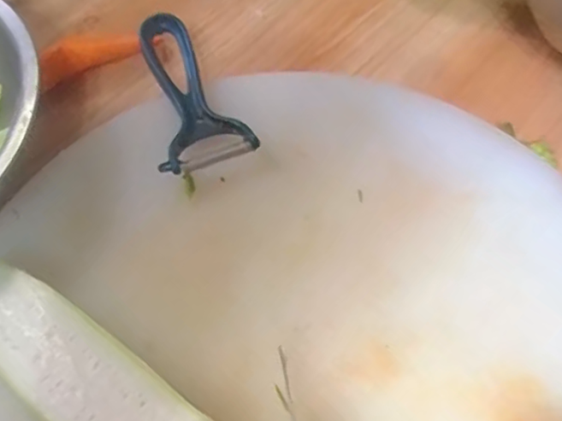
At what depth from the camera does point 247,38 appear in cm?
49.8

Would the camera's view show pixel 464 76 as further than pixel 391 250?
Yes

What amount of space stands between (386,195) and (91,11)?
32.6cm

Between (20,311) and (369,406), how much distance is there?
7.84 inches

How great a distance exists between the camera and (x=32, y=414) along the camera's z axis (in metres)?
0.291

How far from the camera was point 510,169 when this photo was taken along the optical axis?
0.395 meters

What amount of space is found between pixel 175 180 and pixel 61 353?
131 mm

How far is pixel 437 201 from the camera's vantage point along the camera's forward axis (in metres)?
0.383

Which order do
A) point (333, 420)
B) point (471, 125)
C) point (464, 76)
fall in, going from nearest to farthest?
point (333, 420) < point (471, 125) < point (464, 76)

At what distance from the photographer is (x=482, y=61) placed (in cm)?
49.2

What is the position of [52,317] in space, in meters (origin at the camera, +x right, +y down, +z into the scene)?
(-0.126, 0.059, 0.314)

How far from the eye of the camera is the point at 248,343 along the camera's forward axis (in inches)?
12.93

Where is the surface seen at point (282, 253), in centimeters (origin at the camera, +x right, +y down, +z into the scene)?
(0.1, 2.7, 36.1)

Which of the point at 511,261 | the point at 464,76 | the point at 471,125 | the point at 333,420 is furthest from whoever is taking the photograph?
the point at 464,76

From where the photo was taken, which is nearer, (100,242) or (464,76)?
(100,242)

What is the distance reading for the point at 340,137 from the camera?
40.7 centimetres

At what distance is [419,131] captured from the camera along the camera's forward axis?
0.408 metres

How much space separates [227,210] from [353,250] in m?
0.085

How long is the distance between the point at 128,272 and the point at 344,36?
29.3 centimetres

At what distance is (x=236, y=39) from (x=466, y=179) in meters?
0.228

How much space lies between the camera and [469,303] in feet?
1.142

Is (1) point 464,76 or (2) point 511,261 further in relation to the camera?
(1) point 464,76

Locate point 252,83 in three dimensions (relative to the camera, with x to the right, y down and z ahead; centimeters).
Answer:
(-2.2, -9.9, 44.8)
